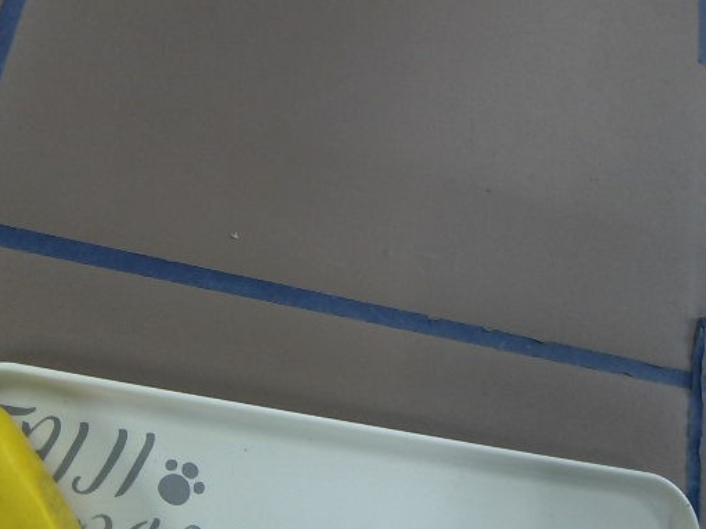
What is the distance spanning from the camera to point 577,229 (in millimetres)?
374

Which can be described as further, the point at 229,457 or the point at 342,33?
the point at 342,33

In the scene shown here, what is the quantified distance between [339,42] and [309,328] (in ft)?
0.518

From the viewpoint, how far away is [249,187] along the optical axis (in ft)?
1.052

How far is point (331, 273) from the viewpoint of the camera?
32.5 cm

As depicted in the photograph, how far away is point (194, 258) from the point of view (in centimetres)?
30.6

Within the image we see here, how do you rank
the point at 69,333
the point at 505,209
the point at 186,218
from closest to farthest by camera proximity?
1. the point at 69,333
2. the point at 186,218
3. the point at 505,209

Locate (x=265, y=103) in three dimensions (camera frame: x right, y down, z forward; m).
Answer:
(-0.046, -0.084, 0.332)

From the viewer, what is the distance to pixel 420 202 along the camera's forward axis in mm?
347

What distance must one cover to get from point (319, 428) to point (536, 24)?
0.272 meters

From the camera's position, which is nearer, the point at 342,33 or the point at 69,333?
the point at 69,333

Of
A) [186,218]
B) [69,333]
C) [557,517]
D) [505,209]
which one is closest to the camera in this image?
[69,333]

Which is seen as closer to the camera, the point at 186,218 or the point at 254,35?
the point at 186,218

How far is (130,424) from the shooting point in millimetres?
282

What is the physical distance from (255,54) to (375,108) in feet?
0.230

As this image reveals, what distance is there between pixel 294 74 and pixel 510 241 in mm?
148

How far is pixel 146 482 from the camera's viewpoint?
0.280 meters

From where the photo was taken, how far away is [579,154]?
38.4 centimetres

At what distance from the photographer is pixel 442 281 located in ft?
1.123

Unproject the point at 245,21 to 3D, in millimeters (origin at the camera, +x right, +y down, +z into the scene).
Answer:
(-57, -128, 337)

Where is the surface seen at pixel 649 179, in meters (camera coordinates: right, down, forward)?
(0.179, -0.051, 0.396)

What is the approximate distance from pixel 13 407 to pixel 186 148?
0.141 meters

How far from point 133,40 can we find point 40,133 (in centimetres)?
6.6
